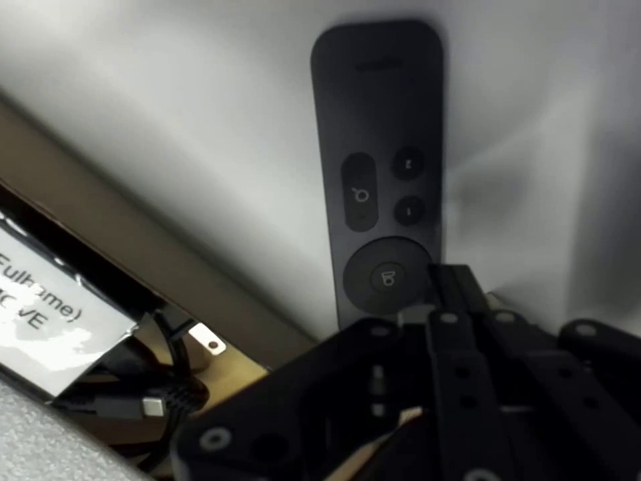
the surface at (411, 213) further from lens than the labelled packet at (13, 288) Yes.
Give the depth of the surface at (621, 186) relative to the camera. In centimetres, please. 20.2
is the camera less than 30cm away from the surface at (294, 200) Yes.
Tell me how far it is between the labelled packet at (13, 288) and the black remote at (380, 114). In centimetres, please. 13.0
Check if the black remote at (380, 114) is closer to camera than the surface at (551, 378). No.
